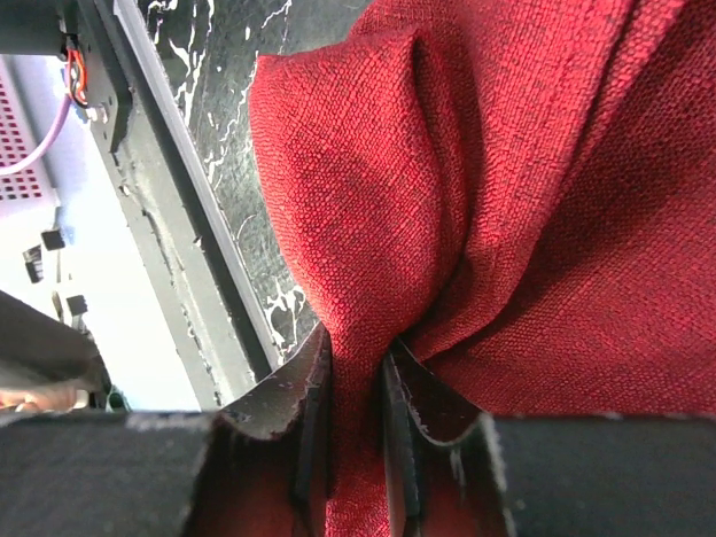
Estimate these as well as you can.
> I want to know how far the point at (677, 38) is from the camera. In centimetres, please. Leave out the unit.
7.9
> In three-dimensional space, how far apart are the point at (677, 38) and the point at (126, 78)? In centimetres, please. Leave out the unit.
30.0
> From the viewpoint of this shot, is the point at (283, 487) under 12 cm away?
Yes
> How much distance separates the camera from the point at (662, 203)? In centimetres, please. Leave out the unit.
9.3
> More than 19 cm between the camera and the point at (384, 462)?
No
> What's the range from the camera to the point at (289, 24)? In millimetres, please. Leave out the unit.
155
